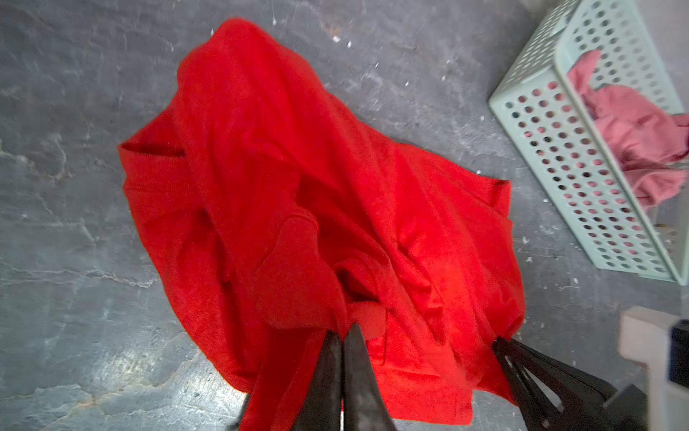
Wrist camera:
The actual distance between point [612, 110] and point [553, 112] is close to 262 mm.
The range from the camera to point [60, 128] is 149 mm.
Seen from the camera, point [466, 354] lies at a depth of 225 mm.
The real-world distance between point [204, 166] and point [466, 354] is approximately 262 mm.
The range from the camera to point [553, 112] is 268 mm.
Of point [627, 136] and point [204, 166], nearest the camera position is point [204, 166].
